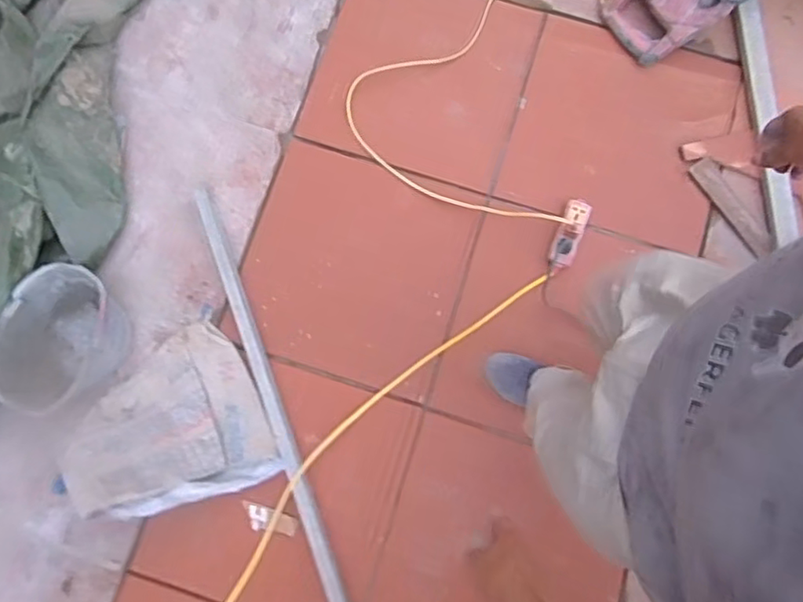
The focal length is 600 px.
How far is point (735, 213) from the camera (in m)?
1.45
